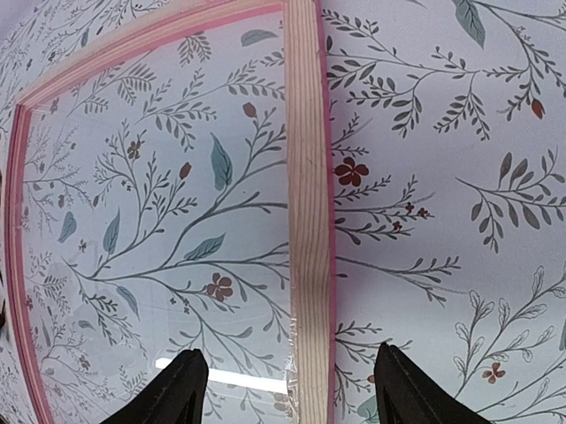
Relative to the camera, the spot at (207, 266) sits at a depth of 158 millimetres.
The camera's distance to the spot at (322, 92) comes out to 132 millimetres.
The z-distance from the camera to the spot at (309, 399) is 133 millimetres.
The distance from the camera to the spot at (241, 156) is 155 millimetres.
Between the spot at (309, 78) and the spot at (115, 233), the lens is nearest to the spot at (309, 78).
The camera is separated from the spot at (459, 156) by 123 millimetres.
